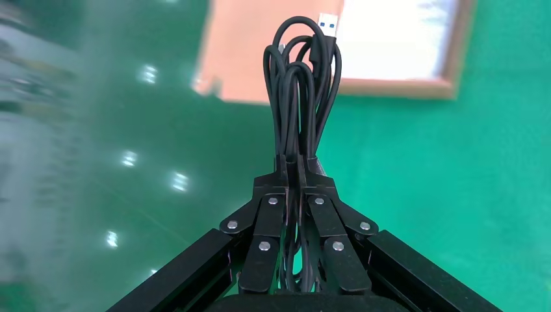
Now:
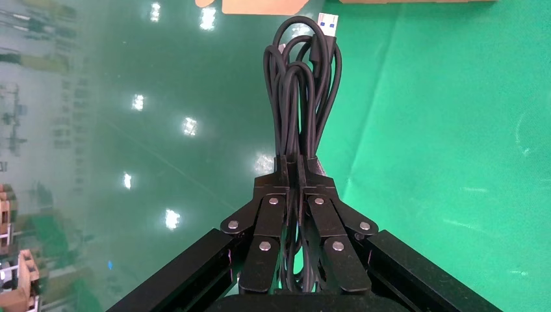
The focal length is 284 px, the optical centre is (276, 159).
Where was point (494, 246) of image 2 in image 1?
out of view
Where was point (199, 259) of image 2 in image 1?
on the gripper
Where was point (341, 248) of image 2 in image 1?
on the gripper
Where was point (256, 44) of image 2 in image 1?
[246, 112]
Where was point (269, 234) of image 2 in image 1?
on the gripper
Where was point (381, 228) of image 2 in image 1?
hidden
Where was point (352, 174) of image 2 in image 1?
hidden
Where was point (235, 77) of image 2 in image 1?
[226, 141]
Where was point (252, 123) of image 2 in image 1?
[242, 184]
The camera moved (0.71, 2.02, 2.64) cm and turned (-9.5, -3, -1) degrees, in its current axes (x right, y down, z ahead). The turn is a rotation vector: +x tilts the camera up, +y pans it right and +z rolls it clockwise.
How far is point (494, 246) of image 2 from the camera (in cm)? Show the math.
Same point in image 1: out of view, so can't triangulate
Estimated depth ≈ 29.4 cm
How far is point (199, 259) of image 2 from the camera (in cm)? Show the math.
Same point in image 1: it moves with the camera, so can't triangulate
Estimated depth ≈ 9.0 cm
